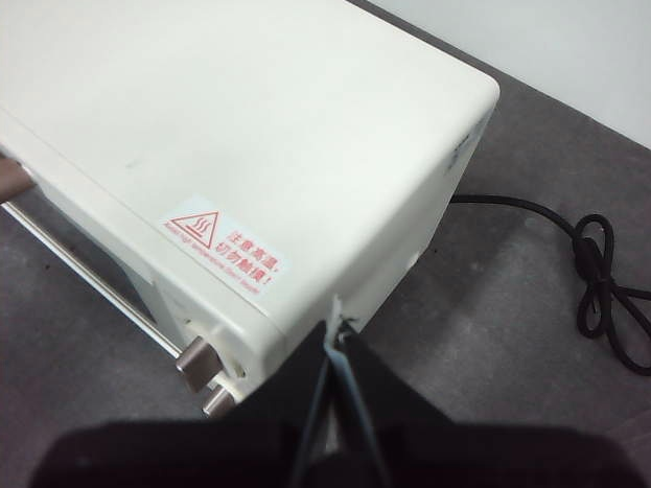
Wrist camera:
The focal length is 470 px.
I want to know how far point (602,149) is from the camera. 0.535 metres
Which is farther out, point (3,234) or the oven at (201,118)? point (3,234)
Give me the difference in range between point (28,405) and point (399,132), the first being farther. 0.113 metres
Estimate the camera's range to point (525,307). 0.420 metres
How far is point (470,265) from me, looking through this camera? 0.439 metres
Where along the depth axis is point (131,67), counting from the camera? 0.239 metres
What distance is there between point (28,405) and point (399,132)? 0.324 metres
